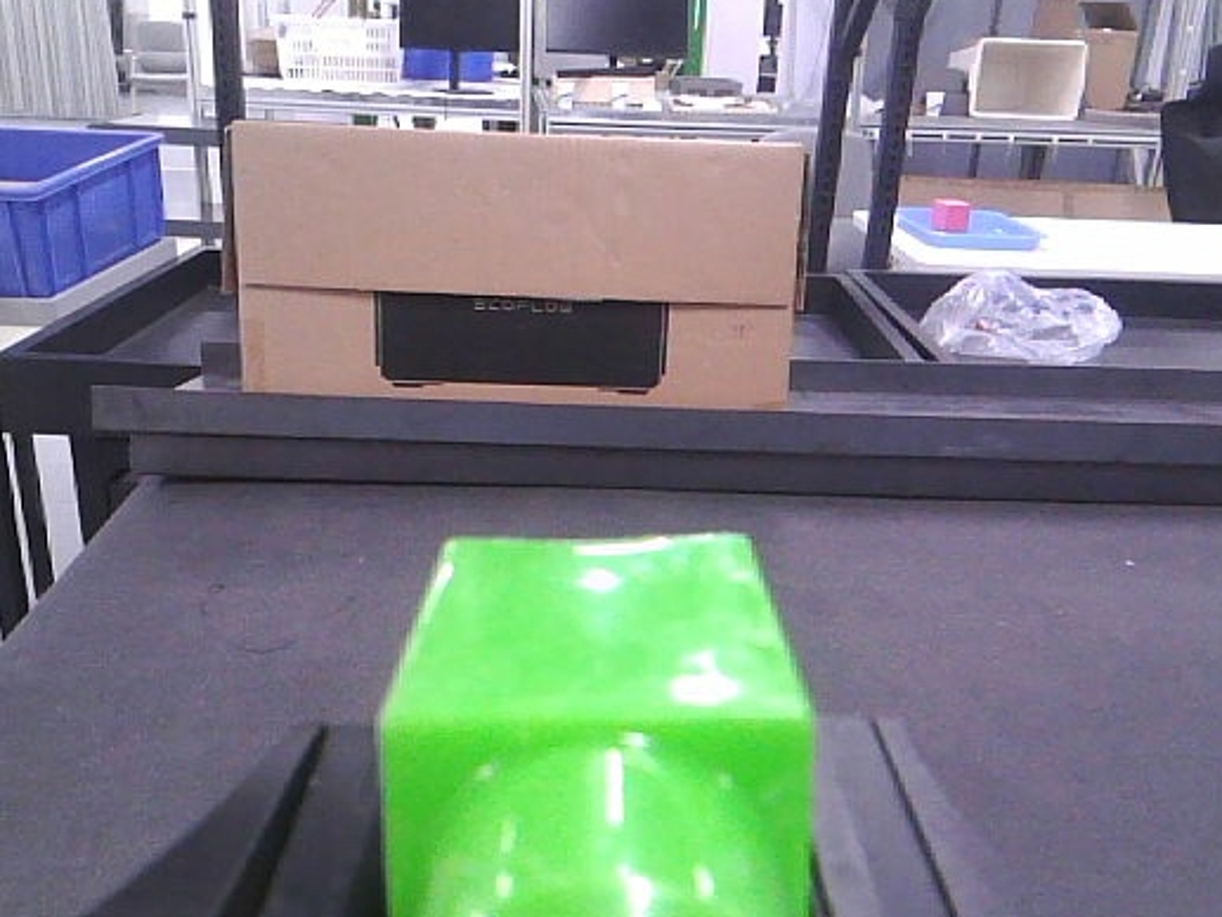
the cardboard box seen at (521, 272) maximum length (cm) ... 45
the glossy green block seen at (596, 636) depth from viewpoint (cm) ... 9
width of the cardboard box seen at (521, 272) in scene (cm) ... 21
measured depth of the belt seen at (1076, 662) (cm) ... 76
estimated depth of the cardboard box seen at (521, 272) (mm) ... 940
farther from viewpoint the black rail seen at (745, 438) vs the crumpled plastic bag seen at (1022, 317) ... crumpled plastic bag
